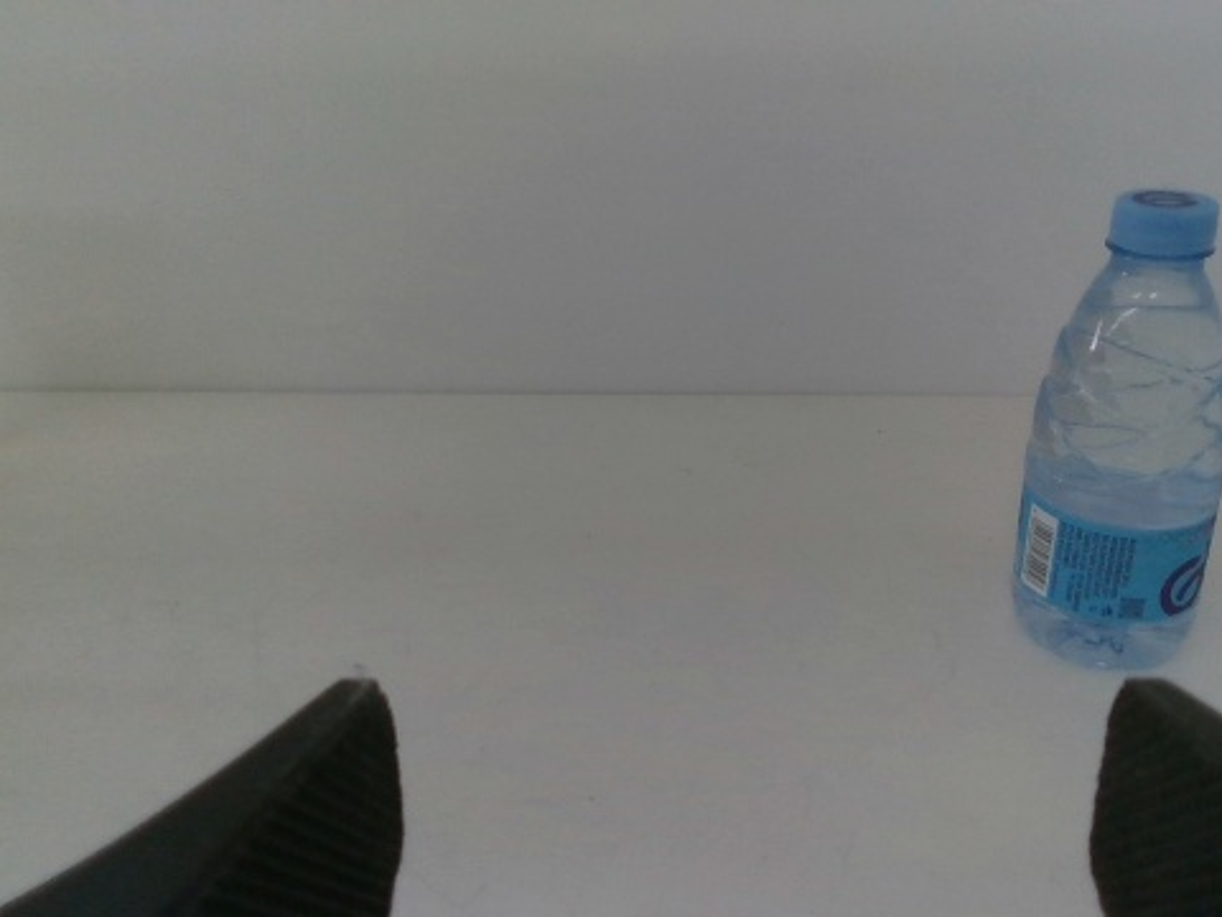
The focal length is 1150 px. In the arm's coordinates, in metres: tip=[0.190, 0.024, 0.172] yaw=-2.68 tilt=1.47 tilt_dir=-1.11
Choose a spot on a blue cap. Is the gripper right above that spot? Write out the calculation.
Blue cap: pixel (1164, 220)
Where the gripper would land: below the picture
Error right in the picture ≈ 0.135 m
Error up in the picture ≈ 0.254 m
Picture right, in the arm's axes = (cos(yaw), sin(yaw)) = (cos(-2.68), sin(-2.68)) = (-0.895, -0.445)
Picture up, in the arm's axes = (-sin(yaw), cos(yaw)) = (0.445, -0.895)
Move = error right × picture right + error up × picture up = 0.135 × (-0.895, -0.445) + 0.254 × (0.445, -0.895) = (-0.008, -0.287) m
Goal = tip + move = (0.190, 0.024) + (-0.008, -0.287) = (0.182, -0.263) m
Distance to move = √((-0.008)² + (-0.287)²) = 0.287 m
Lined up (within 0.02 m)? 0.287 ≥ 0.02, so no
